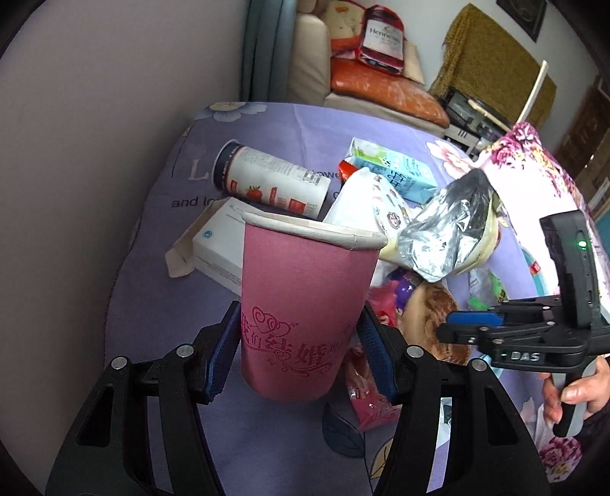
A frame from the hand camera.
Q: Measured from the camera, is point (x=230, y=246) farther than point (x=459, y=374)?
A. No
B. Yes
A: B
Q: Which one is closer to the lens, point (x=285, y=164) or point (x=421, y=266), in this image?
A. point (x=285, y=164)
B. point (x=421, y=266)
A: B
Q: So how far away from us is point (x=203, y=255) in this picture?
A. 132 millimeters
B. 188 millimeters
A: B
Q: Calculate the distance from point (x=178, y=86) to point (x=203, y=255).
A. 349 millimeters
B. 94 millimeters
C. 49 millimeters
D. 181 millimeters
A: A
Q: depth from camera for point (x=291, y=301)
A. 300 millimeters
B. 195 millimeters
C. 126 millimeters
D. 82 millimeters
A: D
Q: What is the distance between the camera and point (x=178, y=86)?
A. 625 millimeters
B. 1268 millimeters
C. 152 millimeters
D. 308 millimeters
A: D
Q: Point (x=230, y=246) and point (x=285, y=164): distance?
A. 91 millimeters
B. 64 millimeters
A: A
